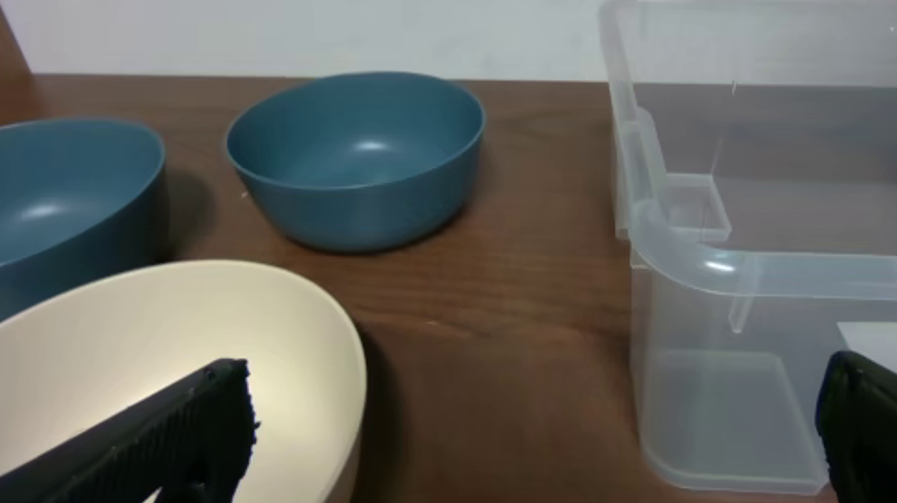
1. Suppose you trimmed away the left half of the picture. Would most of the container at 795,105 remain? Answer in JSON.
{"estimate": "yes"}
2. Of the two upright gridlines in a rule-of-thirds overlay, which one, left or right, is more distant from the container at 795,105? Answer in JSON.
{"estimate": "left"}
